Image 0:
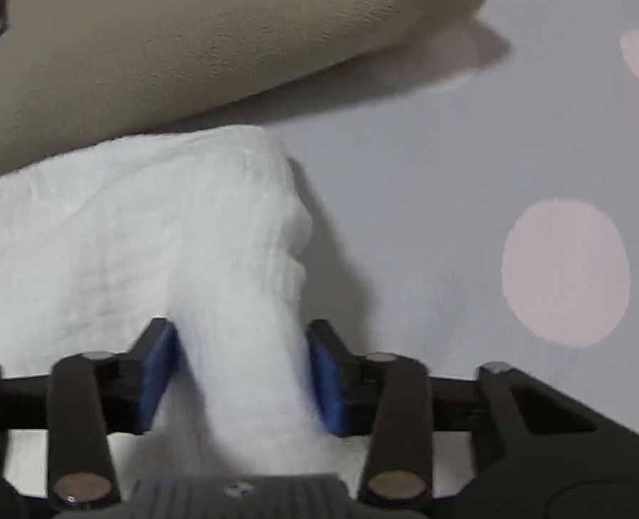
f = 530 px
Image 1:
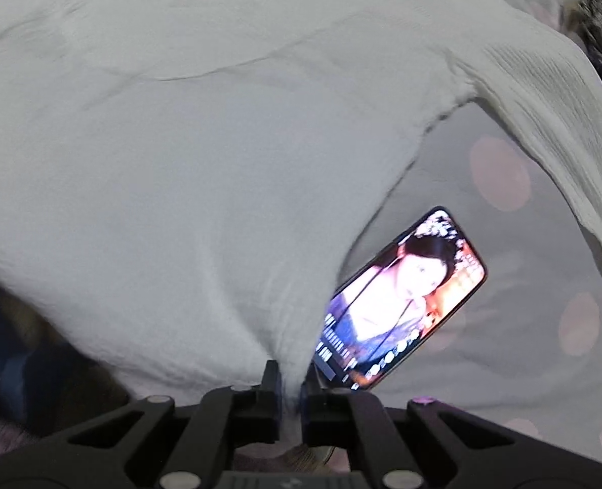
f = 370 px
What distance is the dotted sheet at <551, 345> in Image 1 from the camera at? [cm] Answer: 28.6
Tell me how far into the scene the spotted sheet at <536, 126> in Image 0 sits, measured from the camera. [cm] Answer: 26.5
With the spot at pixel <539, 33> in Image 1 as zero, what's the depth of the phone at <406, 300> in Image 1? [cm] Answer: -4.0
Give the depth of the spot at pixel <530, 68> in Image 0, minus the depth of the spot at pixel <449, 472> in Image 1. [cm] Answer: 22.7
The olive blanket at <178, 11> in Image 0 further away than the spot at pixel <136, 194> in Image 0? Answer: yes
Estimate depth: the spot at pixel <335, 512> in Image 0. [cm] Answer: 5.8
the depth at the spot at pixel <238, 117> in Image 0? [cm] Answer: 25.6
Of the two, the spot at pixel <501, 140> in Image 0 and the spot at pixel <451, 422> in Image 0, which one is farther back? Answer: spot at pixel <501, 140> in Image 0
